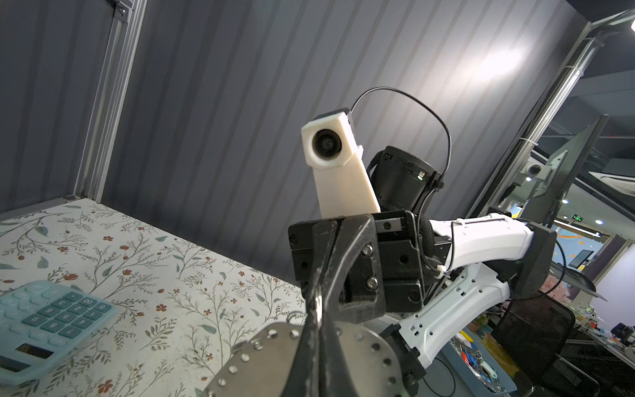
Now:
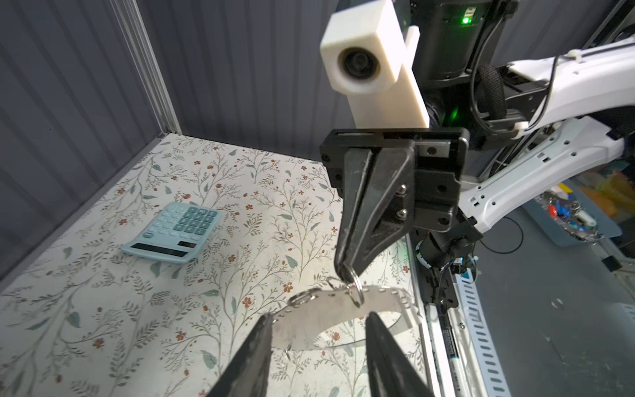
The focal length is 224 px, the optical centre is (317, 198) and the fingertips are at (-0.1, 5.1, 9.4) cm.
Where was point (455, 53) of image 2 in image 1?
[408, 192]
